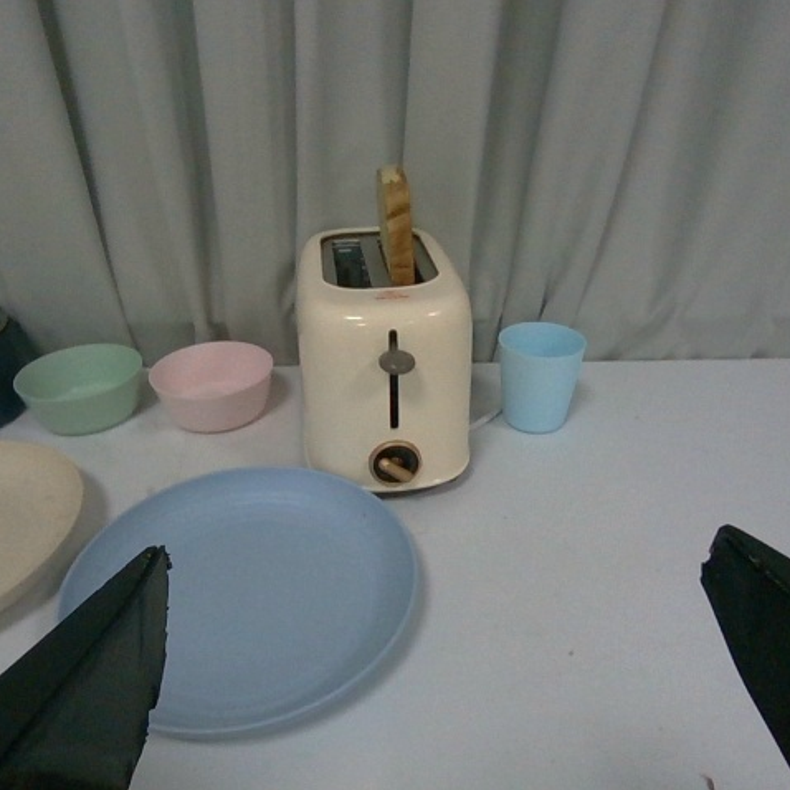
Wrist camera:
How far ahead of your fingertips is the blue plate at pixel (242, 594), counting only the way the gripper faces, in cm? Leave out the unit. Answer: 23.9
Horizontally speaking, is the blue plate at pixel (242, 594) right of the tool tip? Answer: no
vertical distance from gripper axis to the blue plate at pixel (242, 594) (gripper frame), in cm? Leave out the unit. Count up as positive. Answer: -25.9
